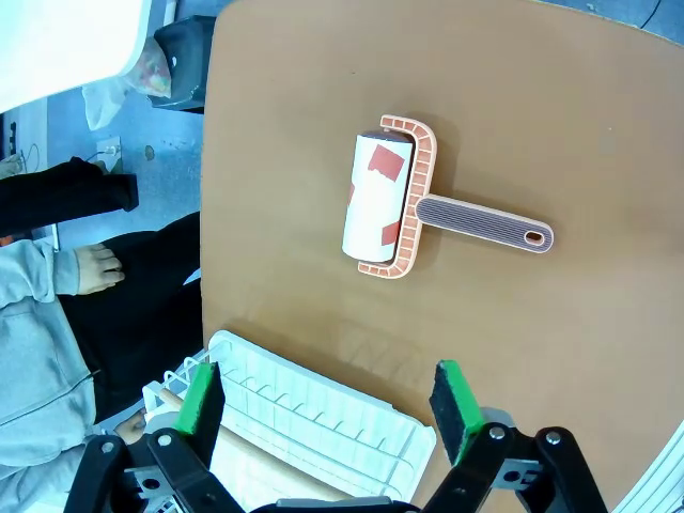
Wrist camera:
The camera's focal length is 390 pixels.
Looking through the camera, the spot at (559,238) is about 10.9 inches away.
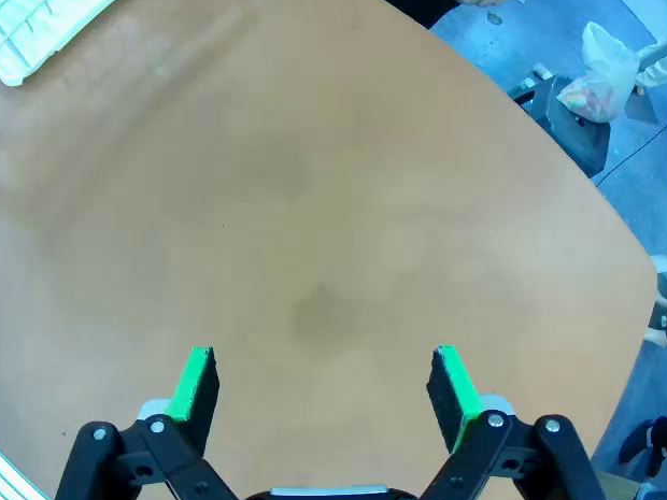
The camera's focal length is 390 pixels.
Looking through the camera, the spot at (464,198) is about 13.5 inches away.
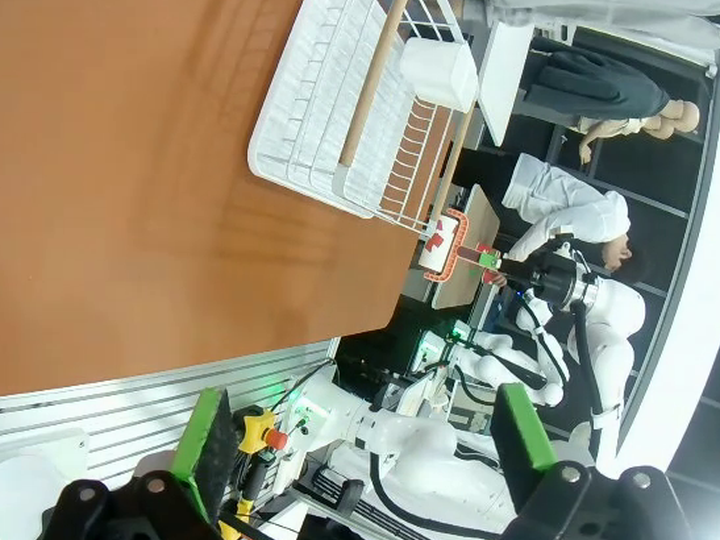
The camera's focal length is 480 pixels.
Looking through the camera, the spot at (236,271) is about 23.7 inches away.
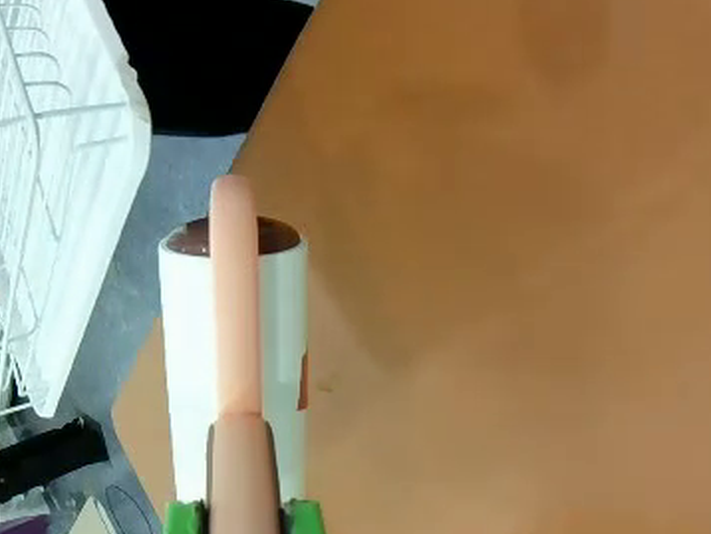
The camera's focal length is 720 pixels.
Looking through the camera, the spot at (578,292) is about 16.9 inches away.
